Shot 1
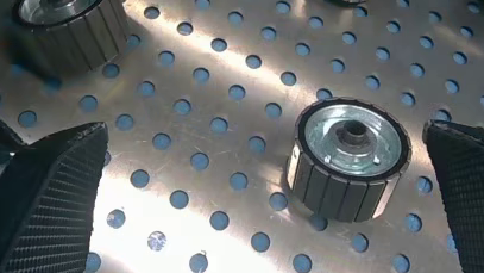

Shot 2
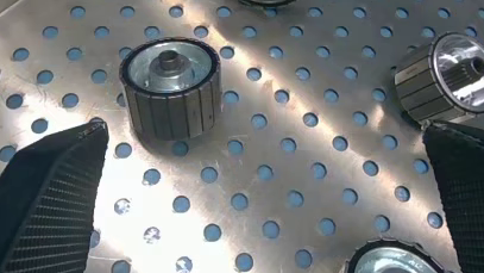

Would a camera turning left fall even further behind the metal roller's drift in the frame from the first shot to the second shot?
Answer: no
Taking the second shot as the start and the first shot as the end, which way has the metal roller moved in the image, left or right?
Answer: right
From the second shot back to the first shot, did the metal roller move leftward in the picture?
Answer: no
